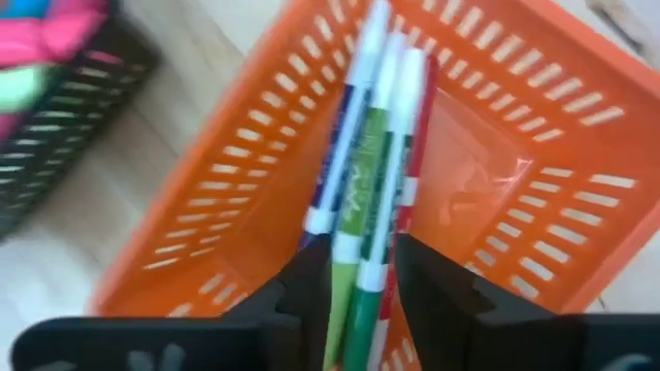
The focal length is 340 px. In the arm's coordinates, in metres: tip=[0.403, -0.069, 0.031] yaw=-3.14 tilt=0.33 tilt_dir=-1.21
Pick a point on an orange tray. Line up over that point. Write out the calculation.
Orange tray: at (495, 155)
Where the gripper would land: (365, 234)
Error right in the image ≈ 0.053 m
Error up in the image ≈ 0.030 m
Image right, in the arm's axes = (cos(yaw), sin(yaw)) = (cos(-3.14), sin(-3.14)) = (-1.000, -0.002)
Image up, in the arm's axes = (-sin(yaw), cos(yaw)) = (0.002, -1.000)
Move = error right · image right + error up · image up = 0.053 · (-1.000, -0.002) + 0.030 · (0.002, -1.000) = (-0.053, -0.030) m
New position = tip + move = (0.403, -0.069) + (-0.053, -0.030) = (0.350, -0.099) m
Length of the move = √((-0.053)² + (-0.030)²) = 0.061 m
Already lined up (within 0.02 m)? 0.061 ≥ 0.02, so no
